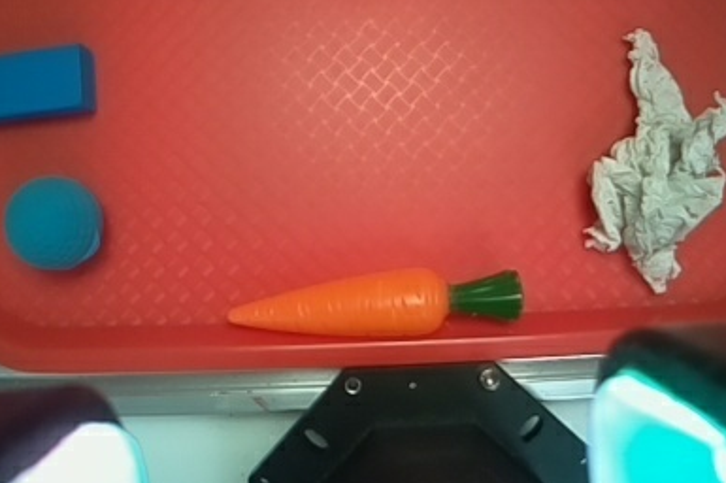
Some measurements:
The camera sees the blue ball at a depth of 26.3 centimeters.
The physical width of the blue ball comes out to 4.1 centimeters.
